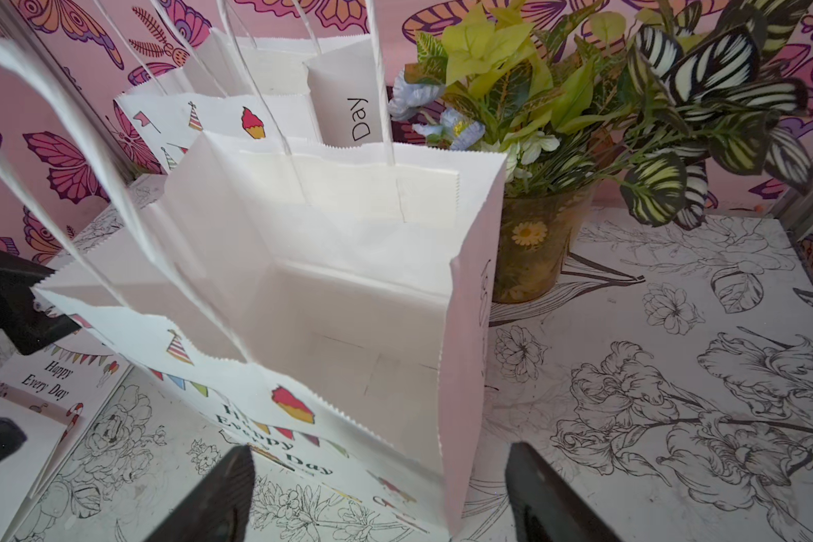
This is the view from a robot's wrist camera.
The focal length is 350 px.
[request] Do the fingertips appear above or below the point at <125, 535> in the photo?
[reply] above
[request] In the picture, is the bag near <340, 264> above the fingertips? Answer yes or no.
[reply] yes
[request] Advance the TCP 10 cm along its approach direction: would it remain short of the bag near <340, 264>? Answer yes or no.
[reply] yes
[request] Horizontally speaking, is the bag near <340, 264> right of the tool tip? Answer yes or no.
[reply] no
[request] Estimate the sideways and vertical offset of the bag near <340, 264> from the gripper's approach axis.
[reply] left: 3.3 cm and down: 3.8 cm
